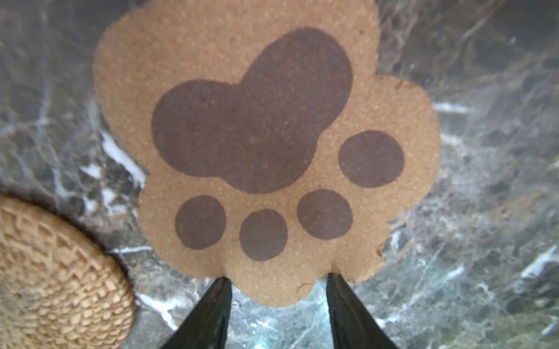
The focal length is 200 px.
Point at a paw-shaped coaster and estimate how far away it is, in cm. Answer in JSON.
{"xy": [260, 121], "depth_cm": 6.6}
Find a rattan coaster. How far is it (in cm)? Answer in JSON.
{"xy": [54, 278], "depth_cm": 9.1}
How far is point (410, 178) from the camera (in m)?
0.076
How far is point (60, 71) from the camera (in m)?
0.066
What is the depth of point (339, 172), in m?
0.073
